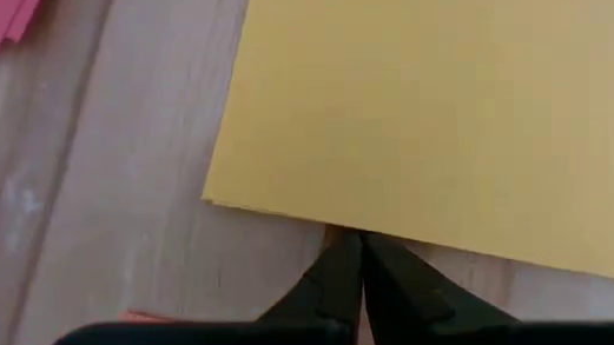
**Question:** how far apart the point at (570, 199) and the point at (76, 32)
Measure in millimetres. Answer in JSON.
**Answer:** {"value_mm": 142}

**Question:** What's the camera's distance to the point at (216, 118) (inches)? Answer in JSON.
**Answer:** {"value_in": 4.0}

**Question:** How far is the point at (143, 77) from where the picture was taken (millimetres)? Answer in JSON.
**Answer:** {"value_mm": 98}

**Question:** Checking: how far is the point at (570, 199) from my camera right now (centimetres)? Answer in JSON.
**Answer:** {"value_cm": 10.8}

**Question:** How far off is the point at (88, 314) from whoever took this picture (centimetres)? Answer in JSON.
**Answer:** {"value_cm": 9.7}

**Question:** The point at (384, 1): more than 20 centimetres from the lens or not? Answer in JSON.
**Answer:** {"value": false}

